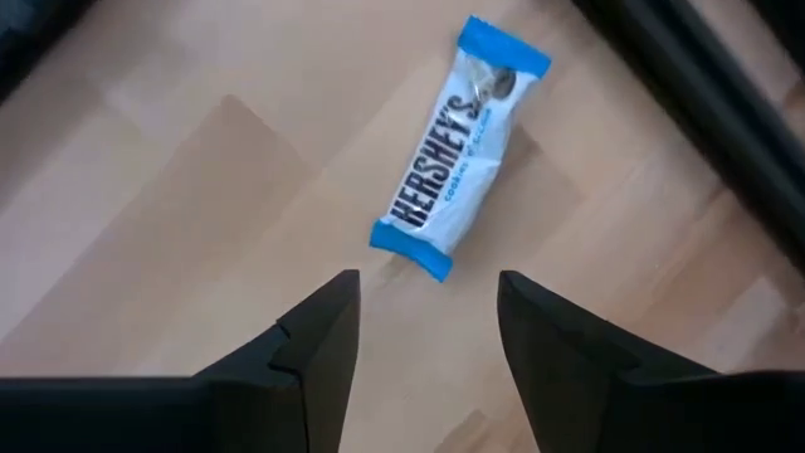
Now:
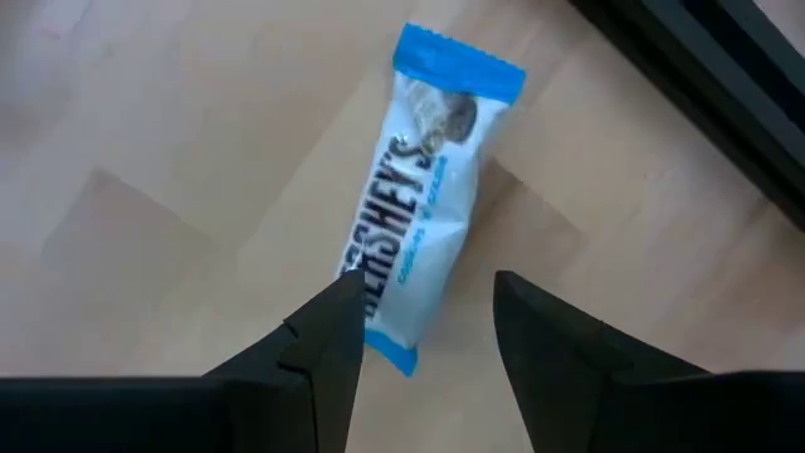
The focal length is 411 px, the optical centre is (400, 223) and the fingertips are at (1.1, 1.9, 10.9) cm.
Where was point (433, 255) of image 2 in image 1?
[474, 182]
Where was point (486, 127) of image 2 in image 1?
[521, 92]
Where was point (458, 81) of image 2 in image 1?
[502, 59]
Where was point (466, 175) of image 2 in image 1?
[504, 124]
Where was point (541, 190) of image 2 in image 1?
[553, 155]
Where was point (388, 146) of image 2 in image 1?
[446, 102]
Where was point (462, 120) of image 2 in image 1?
[504, 84]
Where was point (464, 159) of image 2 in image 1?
[504, 112]
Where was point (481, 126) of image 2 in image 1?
[517, 90]
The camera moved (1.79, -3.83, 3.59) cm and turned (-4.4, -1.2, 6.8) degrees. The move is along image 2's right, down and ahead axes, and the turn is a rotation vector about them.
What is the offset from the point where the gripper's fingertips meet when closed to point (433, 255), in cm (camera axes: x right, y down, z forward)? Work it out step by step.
In image 1: (474, 182)
Lens distortion: small
With the camera's turn undone = (474, 182) rotated by (4.4, 1.2, -6.8) degrees = (476, 140)
Disparity in y = 140 - 255 = -115 px
Pixels from centre = 140 - 223 = -83 px
Depth = (focal length × move down - pixels from centre × move ahead) / disparity = (411 × (-3.83) - (-83) × 3.59) / (-115) = (-1574.13 - (-297.97)) / (-115) = -1276.16 / (-115) = 11.1 cm
Right of the camera = (x - centre x) × depth / focal length = (433 - 400) × 11.1 / 411 = 0.9 cm
Down from the camera = (y - centre y) × depth / focal length = (255 - 223) × 11.1 / 411 = 0.9 cm
From the fingertips = (right, down, depth) - fingertips = (0.9, 0.9, 11.1) - (1.1, 1.9, 10.9) = (-0.2, -1.0, 0.2) cm
Between the fingers? yes
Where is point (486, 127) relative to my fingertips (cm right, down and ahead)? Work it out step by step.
In image 1: (521, 92)
Lens distortion: small
With the camera's turn undone = (521, 92) rotated by (4.4, 1.2, -6.8) degrees = (515, 41)
Disparity in y = 41 - 127 = -86 px
Pixels from centre = 41 - 223 = -182 px
Depth = (focal length × move down - pixels from centre × move ahead) / disparity = (411 × (-3.83) - (-182) × 3.59) / (-86) = (-1574.13 - (-653.38)) / (-86) = -920.75 / (-86) = 10.7 cm
Right of the camera = (x - centre x) × depth / focal length = (486 - 400) × 10.7 / 411 = 2.2 cm
Down from the camera = (y - centre y) × depth / focal length = (127 - 223) × 10.7 / 411 = -2.5 cm
From the fingertips = (right, down, depth) - fingertips = (2.2, -2.5, 10.7) - (1.1, 1.9, 10.9) = (1.1, -4.4, -0.2) cm
Between the fingers? no
